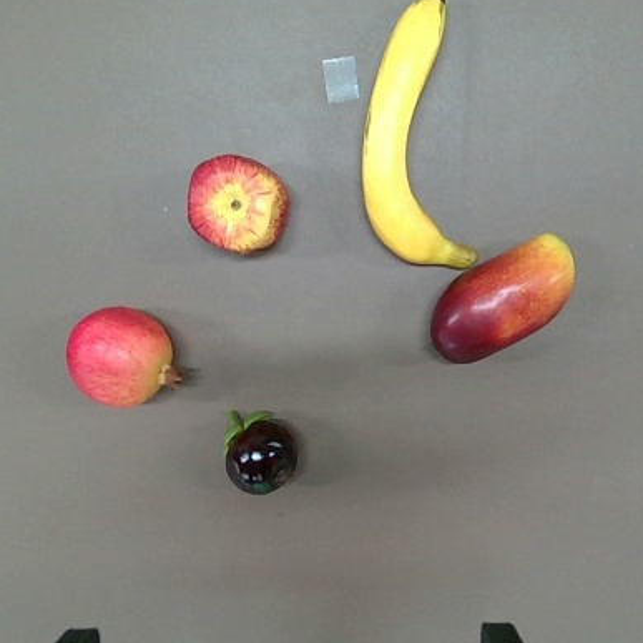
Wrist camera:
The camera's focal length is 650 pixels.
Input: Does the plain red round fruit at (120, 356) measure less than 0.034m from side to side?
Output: No
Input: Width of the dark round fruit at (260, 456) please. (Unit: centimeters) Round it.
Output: I'd estimate 6cm.
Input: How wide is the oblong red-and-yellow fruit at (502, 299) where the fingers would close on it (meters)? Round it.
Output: 0.06m
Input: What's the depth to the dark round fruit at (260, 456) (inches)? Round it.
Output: It's roughly 20in from the lens.
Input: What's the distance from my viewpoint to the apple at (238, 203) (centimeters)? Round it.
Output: About 44cm.
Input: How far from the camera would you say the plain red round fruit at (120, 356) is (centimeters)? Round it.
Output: The depth is 47cm.
